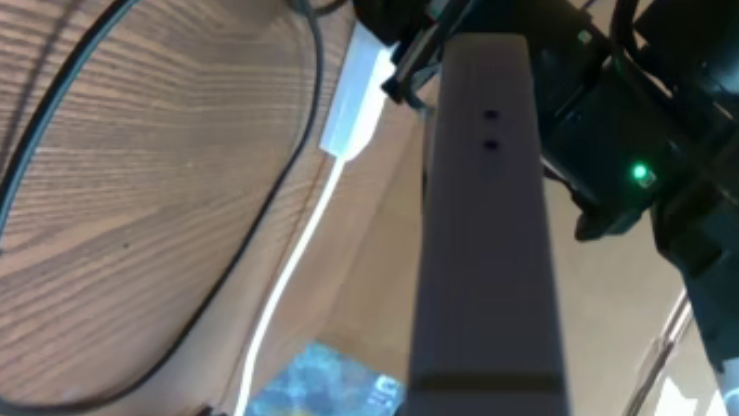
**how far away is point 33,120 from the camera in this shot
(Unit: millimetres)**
About 234 millimetres.

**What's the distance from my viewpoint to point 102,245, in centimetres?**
About 31.3 centimetres.

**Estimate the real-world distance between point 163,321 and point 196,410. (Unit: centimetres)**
About 18.2 centimetres.

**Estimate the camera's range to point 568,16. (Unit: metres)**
About 0.276 metres.

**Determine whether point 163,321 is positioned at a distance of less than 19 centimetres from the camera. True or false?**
False.

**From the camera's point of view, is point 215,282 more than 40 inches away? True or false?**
False.

